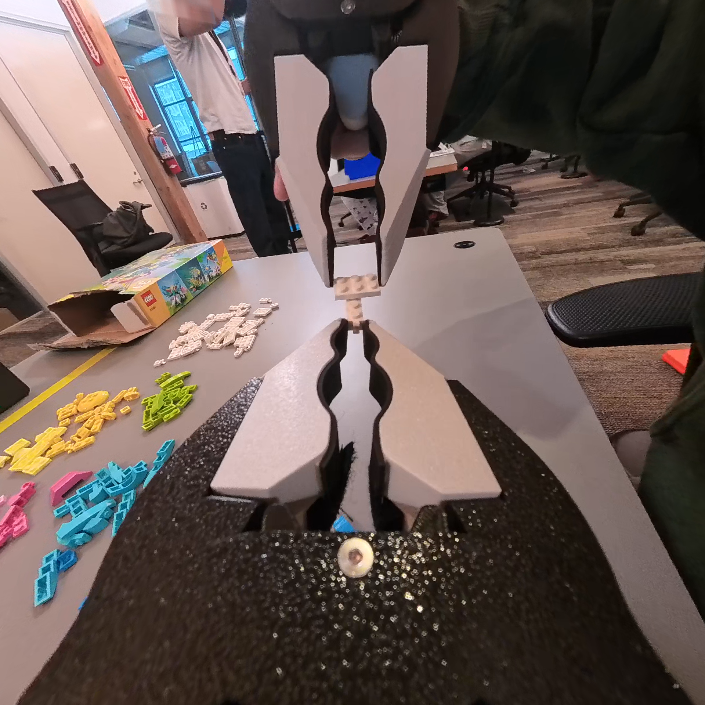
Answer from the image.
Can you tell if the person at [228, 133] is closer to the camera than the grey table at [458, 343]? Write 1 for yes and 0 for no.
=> 0
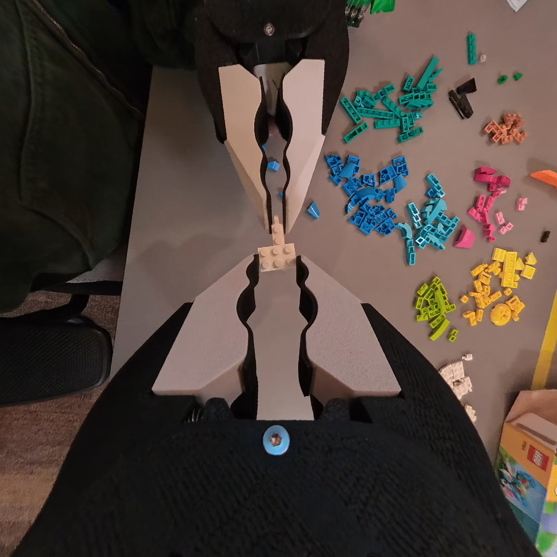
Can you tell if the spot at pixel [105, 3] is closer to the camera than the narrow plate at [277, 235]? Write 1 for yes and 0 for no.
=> 0
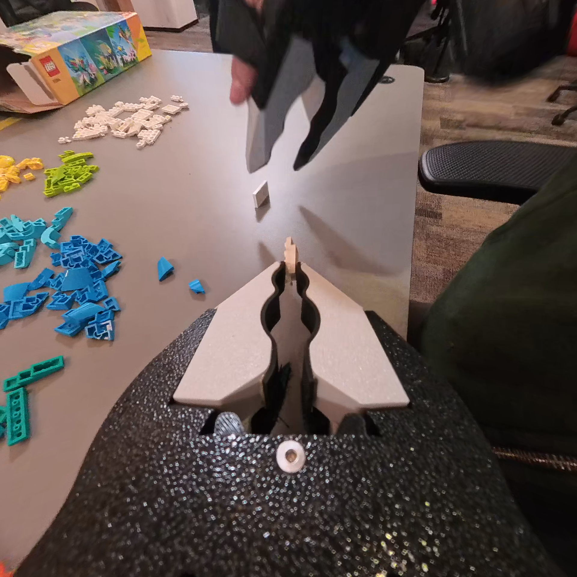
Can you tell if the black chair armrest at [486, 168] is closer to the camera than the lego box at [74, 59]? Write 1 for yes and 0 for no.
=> 1
